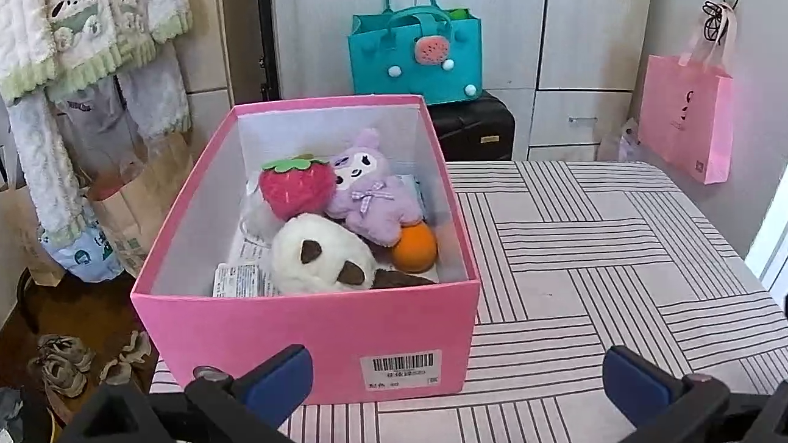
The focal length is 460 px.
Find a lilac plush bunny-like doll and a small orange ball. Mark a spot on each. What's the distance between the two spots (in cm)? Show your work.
Lilac plush bunny-like doll: pixel (374, 202), depth ≈ 36.9 cm
Small orange ball: pixel (414, 254), depth ≈ 38.1 cm
Gap in the image plane ≈ 5.4 cm
Depth gap = 38.1 - 36.9 = 1.2 cm
Total distance = √(gap in the image plane² + depth gap²) = √(5.4² + 1.2²) = 5.5 cm
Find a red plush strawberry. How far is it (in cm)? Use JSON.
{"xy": [296, 185], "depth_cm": 33.5}
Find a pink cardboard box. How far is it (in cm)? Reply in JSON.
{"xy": [350, 331], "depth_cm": 24.3}
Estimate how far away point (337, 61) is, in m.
1.064
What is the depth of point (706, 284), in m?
0.415
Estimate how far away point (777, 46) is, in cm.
71.2
